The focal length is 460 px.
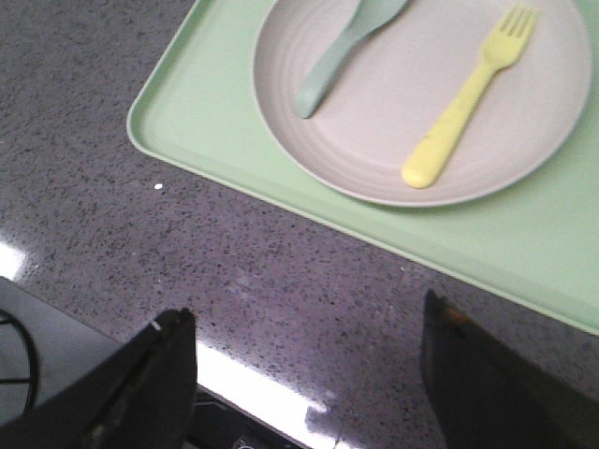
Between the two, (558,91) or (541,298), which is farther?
(558,91)

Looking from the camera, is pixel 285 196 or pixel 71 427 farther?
pixel 285 196

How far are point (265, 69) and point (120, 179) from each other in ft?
0.460

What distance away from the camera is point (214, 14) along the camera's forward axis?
0.401 m

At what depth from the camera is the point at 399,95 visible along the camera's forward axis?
33.6 centimetres

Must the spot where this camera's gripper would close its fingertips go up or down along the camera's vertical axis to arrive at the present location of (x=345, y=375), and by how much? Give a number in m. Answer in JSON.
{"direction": "down", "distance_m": 0.067}

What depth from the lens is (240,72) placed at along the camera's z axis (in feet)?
1.225

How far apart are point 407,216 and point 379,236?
24mm

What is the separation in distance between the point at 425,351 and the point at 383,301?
18.4cm

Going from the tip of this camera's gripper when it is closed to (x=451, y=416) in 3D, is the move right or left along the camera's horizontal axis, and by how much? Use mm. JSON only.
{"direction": "right", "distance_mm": 30}

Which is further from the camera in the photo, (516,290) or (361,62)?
(361,62)

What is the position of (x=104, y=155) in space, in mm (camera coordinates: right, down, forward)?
(-153, -46, 370)

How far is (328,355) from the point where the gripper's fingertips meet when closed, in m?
0.182

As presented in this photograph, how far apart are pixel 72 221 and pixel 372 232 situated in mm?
226

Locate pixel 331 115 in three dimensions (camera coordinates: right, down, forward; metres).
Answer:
(0.026, -0.072, 0.340)

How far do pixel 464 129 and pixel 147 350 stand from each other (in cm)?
28.4

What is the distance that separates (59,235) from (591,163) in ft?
1.233

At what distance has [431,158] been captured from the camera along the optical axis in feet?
1.010

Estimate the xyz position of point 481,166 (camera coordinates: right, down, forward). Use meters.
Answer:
(0.123, -0.031, 0.307)

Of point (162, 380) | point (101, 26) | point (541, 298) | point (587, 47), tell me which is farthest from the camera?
point (101, 26)

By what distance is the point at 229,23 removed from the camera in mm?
395

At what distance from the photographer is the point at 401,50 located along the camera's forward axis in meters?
0.349

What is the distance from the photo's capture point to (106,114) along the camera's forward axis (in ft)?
1.261

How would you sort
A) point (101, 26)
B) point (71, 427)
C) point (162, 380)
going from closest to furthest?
point (71, 427), point (162, 380), point (101, 26)

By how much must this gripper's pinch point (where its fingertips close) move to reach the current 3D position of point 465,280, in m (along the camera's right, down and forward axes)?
(0.098, 0.008, 0.161)

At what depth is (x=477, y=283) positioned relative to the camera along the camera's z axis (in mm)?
276

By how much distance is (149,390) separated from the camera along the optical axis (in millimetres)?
87
